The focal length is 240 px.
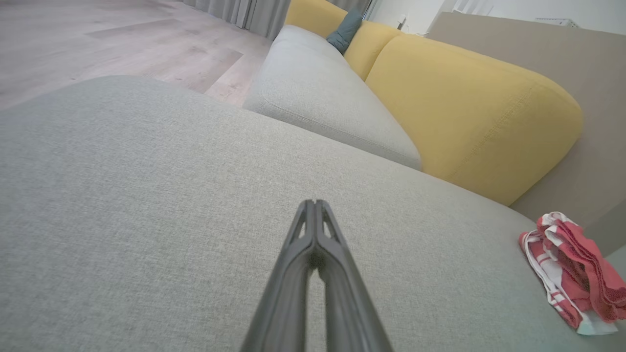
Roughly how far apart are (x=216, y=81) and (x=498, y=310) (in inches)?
63.49

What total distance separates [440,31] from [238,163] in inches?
70.51

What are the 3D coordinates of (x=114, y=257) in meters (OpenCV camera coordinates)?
(-0.139, 0.050, 0.163)

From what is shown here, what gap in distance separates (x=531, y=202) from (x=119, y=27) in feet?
7.776

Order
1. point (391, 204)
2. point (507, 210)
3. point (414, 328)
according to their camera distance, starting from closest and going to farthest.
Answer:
1. point (414, 328)
2. point (391, 204)
3. point (507, 210)

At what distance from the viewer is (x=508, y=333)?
0.251 meters

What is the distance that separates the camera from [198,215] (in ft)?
0.694

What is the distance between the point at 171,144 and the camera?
0.268 metres

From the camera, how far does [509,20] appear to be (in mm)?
1018

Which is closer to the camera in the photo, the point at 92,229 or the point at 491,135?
the point at 92,229

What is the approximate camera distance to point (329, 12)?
2.366 meters

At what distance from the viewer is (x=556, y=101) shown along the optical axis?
1.899 ft

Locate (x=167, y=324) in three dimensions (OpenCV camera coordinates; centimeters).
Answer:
(-9.3, 8.9, 14.9)

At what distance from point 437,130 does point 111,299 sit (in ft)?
2.901

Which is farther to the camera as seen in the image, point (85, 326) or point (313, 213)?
point (85, 326)

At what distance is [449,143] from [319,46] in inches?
53.90

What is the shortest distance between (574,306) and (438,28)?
1770mm

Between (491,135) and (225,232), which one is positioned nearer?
(225,232)

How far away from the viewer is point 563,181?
2.230ft

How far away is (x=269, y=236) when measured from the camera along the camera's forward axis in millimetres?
223

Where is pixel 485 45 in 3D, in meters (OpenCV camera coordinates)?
(0.831, -0.683, 1.113)

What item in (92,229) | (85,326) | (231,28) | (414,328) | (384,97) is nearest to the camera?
(85,326)

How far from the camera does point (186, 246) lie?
188mm
